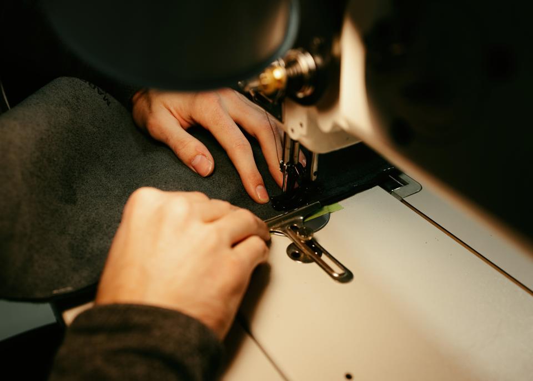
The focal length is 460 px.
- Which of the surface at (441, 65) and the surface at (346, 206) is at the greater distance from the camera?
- the surface at (346, 206)
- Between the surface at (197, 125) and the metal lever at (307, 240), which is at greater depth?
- the surface at (197, 125)
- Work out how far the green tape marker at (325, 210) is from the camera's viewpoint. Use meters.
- 0.266 m
